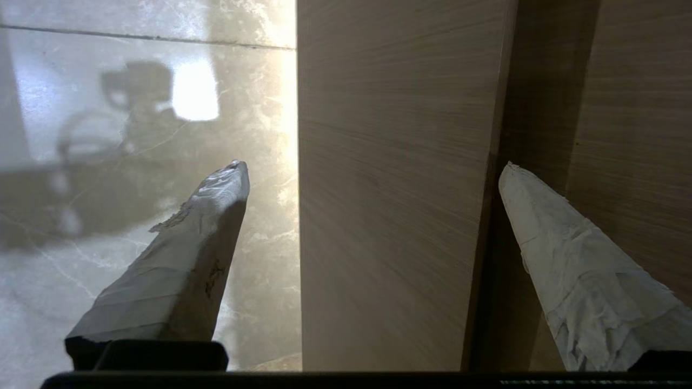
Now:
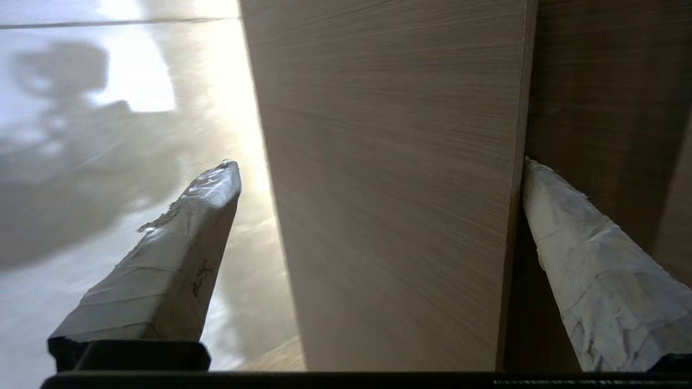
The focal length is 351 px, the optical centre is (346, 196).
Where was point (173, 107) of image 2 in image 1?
[217, 117]
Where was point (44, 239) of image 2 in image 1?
[89, 214]
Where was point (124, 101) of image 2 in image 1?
[178, 107]
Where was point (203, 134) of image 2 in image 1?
[239, 144]
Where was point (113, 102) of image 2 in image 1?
[168, 106]
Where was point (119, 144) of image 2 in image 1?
[167, 142]
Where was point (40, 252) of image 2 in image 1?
[84, 225]
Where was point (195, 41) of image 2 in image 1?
[248, 63]
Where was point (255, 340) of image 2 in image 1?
[256, 347]
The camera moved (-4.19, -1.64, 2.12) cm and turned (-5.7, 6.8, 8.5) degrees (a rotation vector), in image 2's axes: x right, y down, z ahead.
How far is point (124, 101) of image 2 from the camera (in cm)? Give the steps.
Same point in image 1: (178, 107)
Lens distortion: small
Without the rotation = (178, 107) rotated by (5.7, -6.8, -8.5) degrees = (102, 93)
Parallax in x = 102 − 124 = -22 px
Pixels from centre = 102 − 346 = -244 px
Depth = (focal length × move right − pixels from centre × move ahead) / parallax = (351 × (-4.19) − (-244) × 2.12) / (-22) = (-1470.69 − (-517.28)) / (-22) = -953.41 / (-22) = 43.3 cm
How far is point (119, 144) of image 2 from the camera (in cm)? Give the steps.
Same point in image 1: (167, 142)
Lens distortion: small
Without the rotation = (167, 142) rotated by (5.7, -6.8, -8.5) degrees = (98, 133)
Parallax in x = 98 − 119 = -21 px
Pixels from centre = 98 − 346 = -248 px
Depth = (focal length × move right − pixels from centre × move ahead) / parallax = (351 × (-4.19) − (-248) × 2.12) / (-21) = (-1470.69 − (-525.76)) / (-21) = -944.93 / (-21) = 45.0 cm
